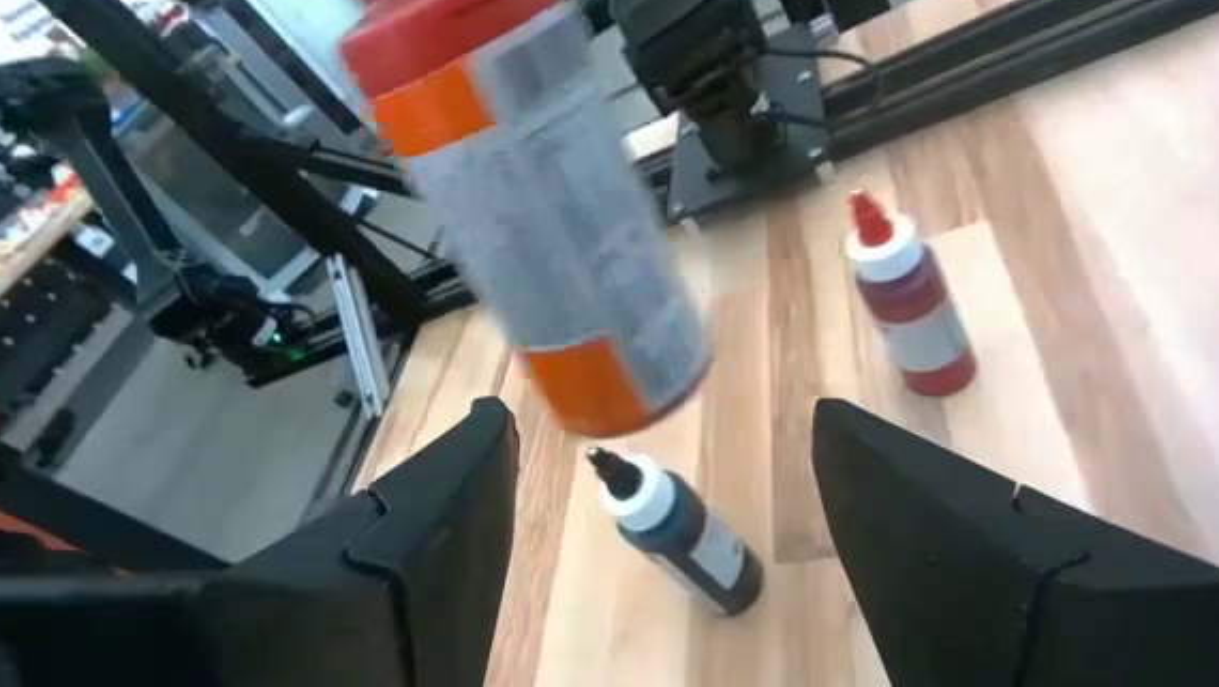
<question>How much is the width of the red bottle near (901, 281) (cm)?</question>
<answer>It's about 3.2 cm across.</answer>
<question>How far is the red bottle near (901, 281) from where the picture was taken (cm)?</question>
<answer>Its depth is about 28.6 cm.</answer>
